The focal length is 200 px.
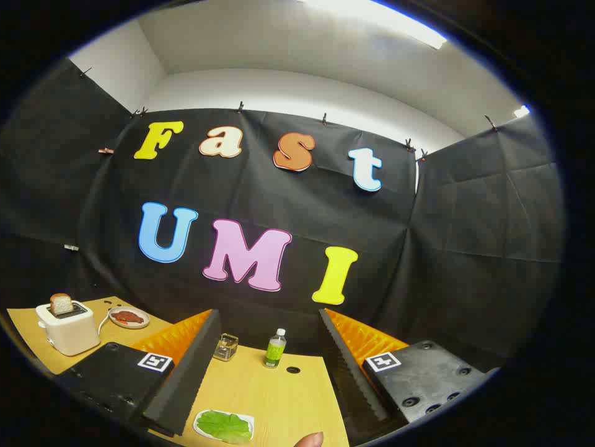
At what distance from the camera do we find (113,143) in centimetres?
79.6

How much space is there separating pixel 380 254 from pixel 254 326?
0.69 meters

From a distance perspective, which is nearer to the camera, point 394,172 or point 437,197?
point 437,197

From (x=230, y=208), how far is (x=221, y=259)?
0.25 meters

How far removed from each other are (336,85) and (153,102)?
1350 millimetres

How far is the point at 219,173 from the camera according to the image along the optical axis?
866 mm

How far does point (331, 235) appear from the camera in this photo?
87.8cm

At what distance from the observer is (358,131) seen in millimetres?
991

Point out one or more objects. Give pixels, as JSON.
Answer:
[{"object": "table", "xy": [268, 391]}]

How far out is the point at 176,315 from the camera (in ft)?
2.43

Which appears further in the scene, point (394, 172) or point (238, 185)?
point (394, 172)

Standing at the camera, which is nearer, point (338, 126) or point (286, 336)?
point (286, 336)

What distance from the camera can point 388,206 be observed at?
3.066ft

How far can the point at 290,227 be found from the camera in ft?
2.83

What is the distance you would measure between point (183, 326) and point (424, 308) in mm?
1031

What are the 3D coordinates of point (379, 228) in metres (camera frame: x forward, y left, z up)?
(0.912, -0.389, -0.025)

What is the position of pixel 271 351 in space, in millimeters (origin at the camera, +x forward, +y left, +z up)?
(569, 75, -509)

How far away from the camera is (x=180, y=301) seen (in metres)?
0.76
